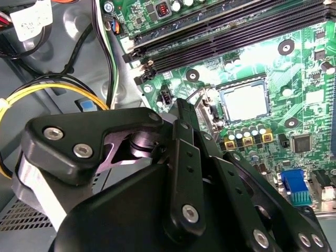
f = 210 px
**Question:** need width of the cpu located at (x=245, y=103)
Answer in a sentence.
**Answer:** The real-world width of the cpu located at (x=245, y=103) is close to 4 centimeters.

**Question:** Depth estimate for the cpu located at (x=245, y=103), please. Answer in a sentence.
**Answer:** The cpu located at (x=245, y=103) is at a depth of 19 centimeters.

